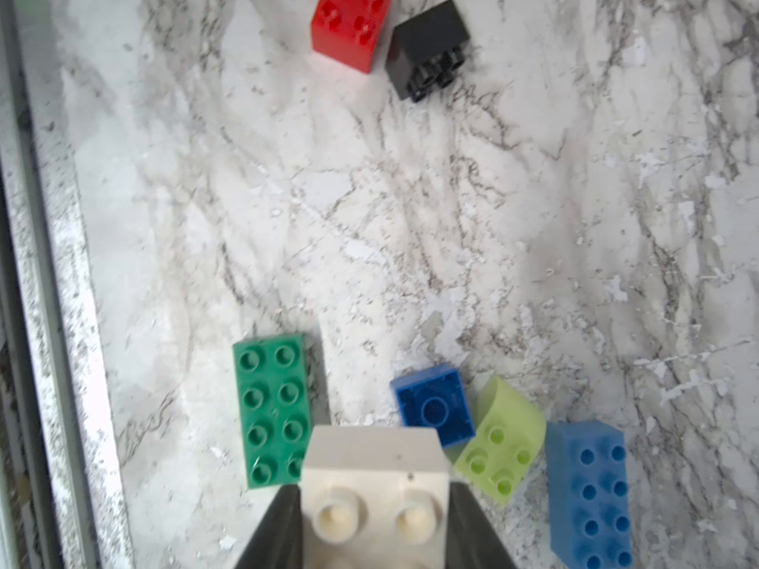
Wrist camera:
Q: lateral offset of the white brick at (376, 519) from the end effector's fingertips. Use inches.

right 0.1 inches

